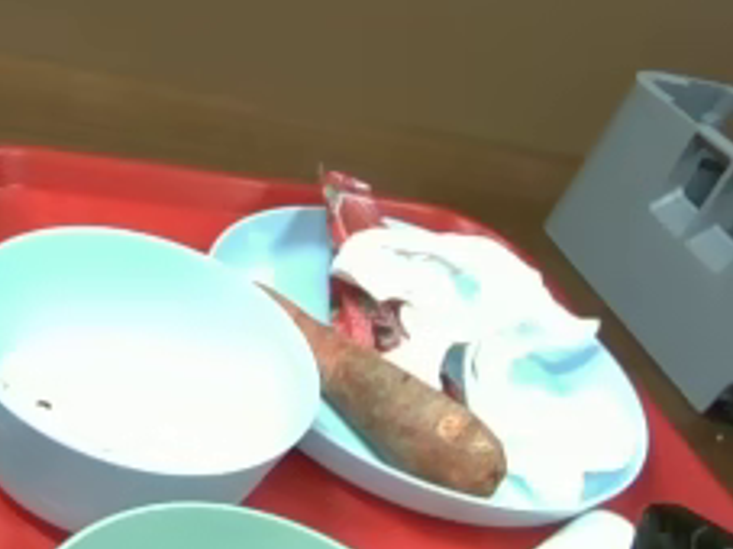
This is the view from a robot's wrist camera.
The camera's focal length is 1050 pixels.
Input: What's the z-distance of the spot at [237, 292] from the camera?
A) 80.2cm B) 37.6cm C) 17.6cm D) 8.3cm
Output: B) 37.6cm
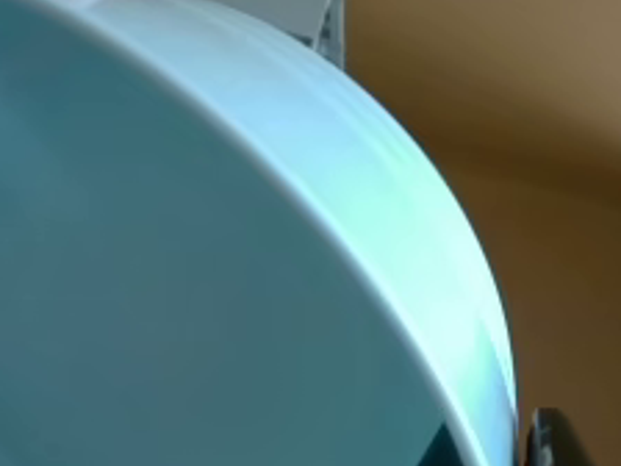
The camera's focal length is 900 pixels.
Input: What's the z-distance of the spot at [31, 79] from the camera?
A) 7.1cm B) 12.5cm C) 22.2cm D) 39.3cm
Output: B) 12.5cm
